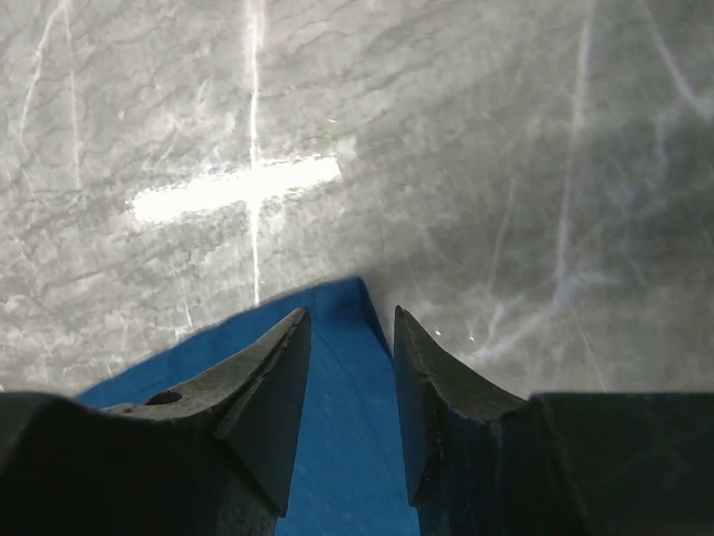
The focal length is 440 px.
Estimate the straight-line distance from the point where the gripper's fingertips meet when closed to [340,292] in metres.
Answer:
0.028

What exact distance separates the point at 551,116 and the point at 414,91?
47 mm

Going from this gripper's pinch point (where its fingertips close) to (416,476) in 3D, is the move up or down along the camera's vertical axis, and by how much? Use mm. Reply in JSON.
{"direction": "down", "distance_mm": 23}

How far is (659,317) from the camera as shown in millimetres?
161

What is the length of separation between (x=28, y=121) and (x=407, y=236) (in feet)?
0.526

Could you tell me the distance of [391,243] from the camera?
0.168 meters

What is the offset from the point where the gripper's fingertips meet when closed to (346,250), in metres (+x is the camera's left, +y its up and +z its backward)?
(0.002, 0.024, -0.022)

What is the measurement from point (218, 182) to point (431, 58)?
0.091 meters

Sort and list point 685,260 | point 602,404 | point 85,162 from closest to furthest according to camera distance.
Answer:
point 602,404 < point 685,260 < point 85,162

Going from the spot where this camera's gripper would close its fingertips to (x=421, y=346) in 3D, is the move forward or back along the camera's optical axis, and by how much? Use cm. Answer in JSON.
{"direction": "back", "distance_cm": 4.2}

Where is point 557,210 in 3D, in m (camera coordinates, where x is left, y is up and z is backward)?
(-0.068, 0.020, -0.155)

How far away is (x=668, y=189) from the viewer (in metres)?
0.148

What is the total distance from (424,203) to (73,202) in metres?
0.147

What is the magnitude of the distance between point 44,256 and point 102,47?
0.310 feet

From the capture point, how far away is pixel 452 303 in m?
0.171

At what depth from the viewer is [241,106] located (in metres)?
0.161

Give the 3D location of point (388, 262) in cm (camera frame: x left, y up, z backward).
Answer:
(-0.9, 0.1, -17.0)

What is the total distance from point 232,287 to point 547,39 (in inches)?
5.80

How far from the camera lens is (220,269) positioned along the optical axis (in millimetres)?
182

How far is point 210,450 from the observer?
0.060 m

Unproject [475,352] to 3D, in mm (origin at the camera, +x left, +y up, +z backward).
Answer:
(-44, -35, -175)

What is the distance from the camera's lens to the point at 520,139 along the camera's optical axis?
15.0 cm

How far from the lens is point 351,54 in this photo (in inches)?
5.93

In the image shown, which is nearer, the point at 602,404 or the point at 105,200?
the point at 602,404

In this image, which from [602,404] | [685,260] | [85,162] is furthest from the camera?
[85,162]

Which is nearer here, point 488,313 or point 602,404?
point 602,404

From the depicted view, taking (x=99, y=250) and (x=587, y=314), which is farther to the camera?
(x=99, y=250)
